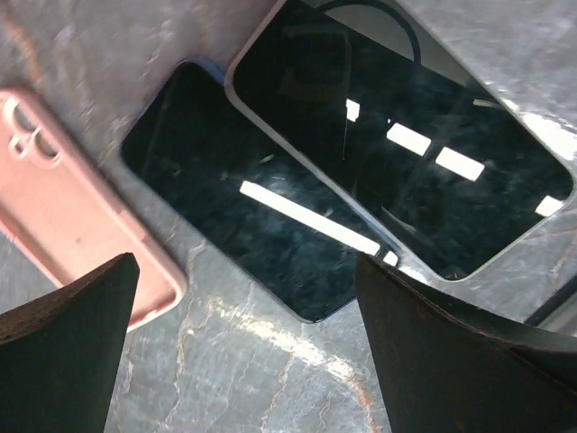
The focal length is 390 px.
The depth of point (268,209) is 19.8 cm.
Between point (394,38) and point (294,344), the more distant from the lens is point (294,344).
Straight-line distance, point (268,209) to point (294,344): 9.3 cm.
